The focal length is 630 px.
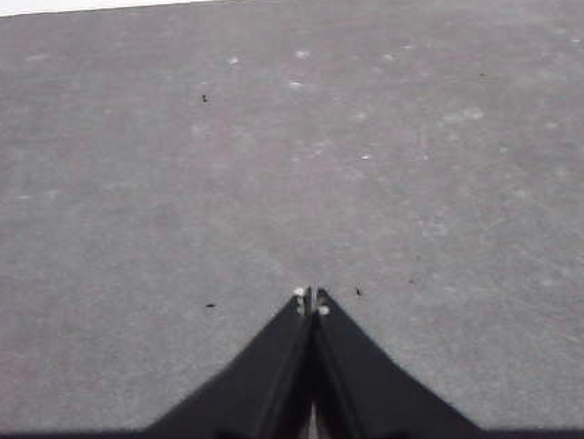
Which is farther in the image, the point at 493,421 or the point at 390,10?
the point at 390,10

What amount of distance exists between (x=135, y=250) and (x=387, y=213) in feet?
0.477

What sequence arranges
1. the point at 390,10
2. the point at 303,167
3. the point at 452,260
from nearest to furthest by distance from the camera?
the point at 452,260 < the point at 303,167 < the point at 390,10

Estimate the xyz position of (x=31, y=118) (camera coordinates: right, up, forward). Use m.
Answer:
(-0.205, 0.080, 0.499)

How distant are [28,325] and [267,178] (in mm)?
166

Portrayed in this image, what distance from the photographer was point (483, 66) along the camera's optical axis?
0.546 meters

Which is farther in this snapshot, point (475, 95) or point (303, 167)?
point (475, 95)

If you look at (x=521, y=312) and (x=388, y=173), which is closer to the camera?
(x=521, y=312)

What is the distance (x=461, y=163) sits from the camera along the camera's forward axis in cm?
41.3

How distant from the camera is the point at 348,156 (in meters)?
0.427

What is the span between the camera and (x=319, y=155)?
0.430m

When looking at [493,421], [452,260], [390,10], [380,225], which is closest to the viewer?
[493,421]

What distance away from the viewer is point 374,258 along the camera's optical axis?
0.336 metres

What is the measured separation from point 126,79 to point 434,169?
295 mm

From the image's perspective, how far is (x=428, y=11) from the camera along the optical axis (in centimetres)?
67.9

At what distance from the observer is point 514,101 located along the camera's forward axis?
0.485 m

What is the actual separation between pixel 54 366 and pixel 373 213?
0.187m

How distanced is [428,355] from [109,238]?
0.628ft

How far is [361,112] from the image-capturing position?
0.480m

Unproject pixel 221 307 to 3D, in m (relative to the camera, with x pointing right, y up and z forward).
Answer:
(-0.035, -0.043, 0.313)

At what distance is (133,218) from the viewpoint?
37.8 cm

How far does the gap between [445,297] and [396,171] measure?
120 millimetres

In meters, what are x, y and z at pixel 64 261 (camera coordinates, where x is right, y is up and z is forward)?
(-0.124, -0.023, 0.350)
